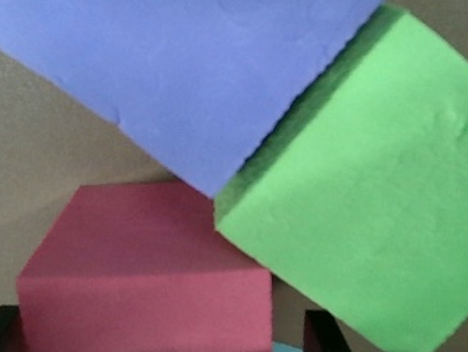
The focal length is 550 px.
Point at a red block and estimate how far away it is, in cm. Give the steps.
Position in the image: (146, 328)
Endpoints: (28, 351), (273, 312)
Apparent span = √((273 - 28)² + (351 - 312)²) = 248 px
True span ≈ 5.9 cm
Depth = focal length × true span / apparent span = 550 × 5.9 / 248 = 13.1 cm
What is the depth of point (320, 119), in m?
0.111
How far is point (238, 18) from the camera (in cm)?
10.6
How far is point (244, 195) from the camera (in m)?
0.117
